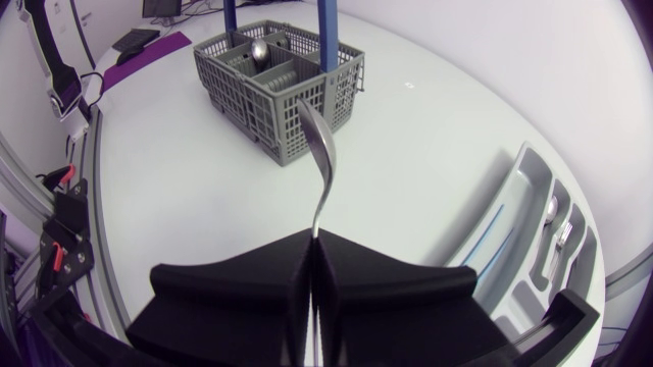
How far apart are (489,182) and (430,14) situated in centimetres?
54.0

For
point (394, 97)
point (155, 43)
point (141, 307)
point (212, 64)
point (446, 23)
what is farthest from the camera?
point (155, 43)

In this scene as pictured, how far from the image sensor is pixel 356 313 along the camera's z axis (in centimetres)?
3.7

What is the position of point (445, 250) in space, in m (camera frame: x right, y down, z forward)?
(0.155, 0.095, 0.239)

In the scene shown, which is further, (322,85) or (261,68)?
(261,68)

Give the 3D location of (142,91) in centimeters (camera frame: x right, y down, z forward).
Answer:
(-43.1, -19.9, 42.7)

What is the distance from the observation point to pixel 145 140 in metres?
0.329

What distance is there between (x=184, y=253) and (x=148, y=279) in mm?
63

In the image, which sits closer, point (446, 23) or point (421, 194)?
point (421, 194)

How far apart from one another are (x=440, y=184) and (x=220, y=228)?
29.5cm

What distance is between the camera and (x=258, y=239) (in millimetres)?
245

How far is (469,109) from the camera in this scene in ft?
1.359

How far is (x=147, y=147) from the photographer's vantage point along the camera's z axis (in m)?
0.320

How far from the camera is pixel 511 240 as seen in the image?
0.782ft

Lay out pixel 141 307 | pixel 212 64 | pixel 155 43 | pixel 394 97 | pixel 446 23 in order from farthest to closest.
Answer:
pixel 155 43, pixel 446 23, pixel 394 97, pixel 212 64, pixel 141 307

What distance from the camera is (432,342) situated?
0.090 ft

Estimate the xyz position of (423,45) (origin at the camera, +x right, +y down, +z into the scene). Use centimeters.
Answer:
(33.9, -40.3, 60.2)

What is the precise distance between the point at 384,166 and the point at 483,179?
0.573ft

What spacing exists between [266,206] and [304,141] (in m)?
0.092

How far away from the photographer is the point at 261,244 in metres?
0.241

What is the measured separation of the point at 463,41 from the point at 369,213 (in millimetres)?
595

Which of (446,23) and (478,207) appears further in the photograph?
(446,23)

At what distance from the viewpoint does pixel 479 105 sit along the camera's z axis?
429 millimetres
